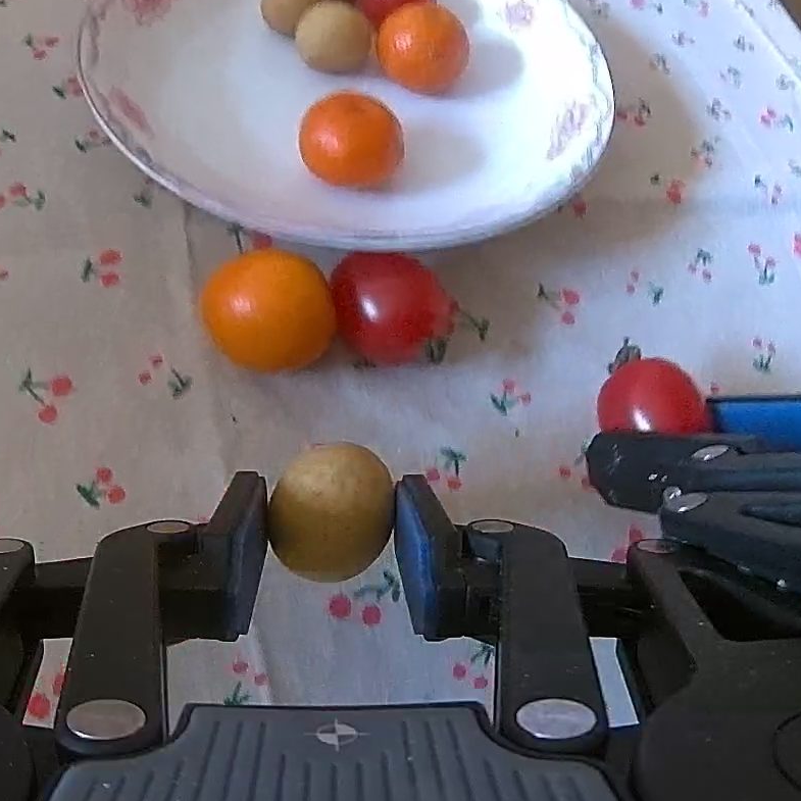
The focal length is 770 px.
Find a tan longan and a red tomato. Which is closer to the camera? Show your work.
Tan longan: at (332, 510), depth ≈ 14.0 cm
Red tomato: at (390, 308), depth ≈ 20.2 cm
Depths: 14.0 < 20.2
Closer: tan longan
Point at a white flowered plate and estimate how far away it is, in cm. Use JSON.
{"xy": [553, 167], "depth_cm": 23.7}
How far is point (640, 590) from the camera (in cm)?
8.8
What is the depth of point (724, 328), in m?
0.242
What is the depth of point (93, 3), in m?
0.238
